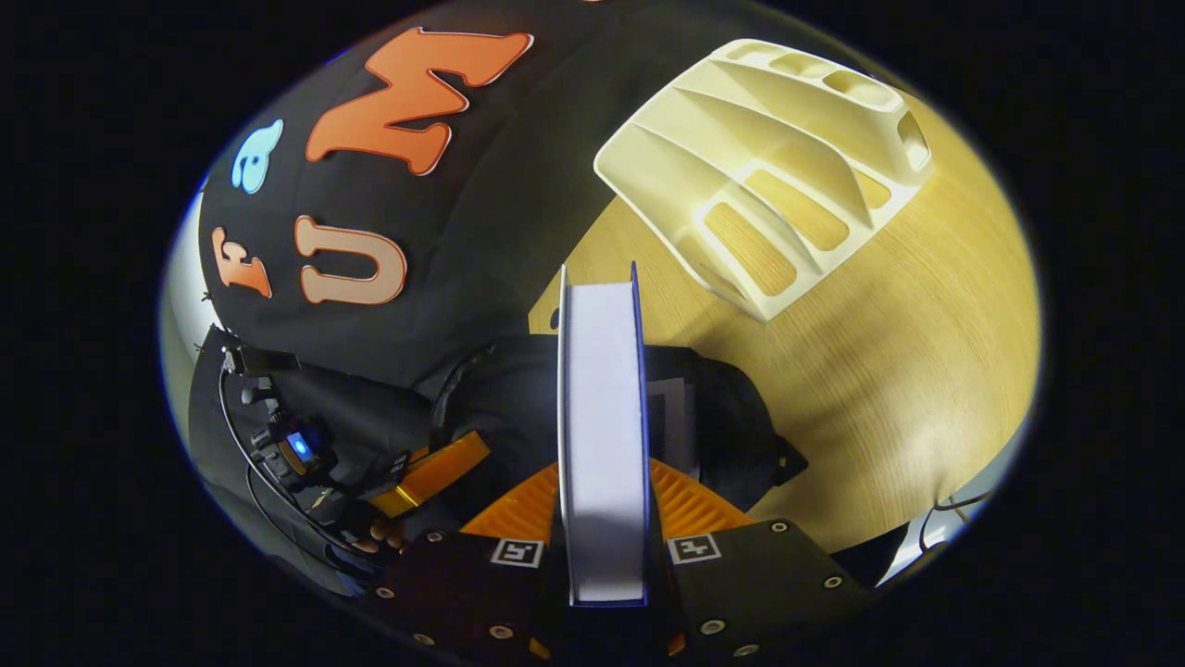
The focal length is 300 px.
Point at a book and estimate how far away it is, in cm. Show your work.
Position in the image: (602, 436)
Edge pixels: (557, 438), (648, 434)
Size in pixels = √((648 - 557)² + (438 - 434)²) = 91 px
True size ≈ 3.5 cm
Depth = focal length · true size / size in pixels = 300 · 3.5 / 91 = 11.5 cm
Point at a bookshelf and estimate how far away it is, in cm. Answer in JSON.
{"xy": [769, 157], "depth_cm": 27.4}
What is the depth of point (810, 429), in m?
0.218
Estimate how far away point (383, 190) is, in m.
0.372
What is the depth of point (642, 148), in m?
0.283
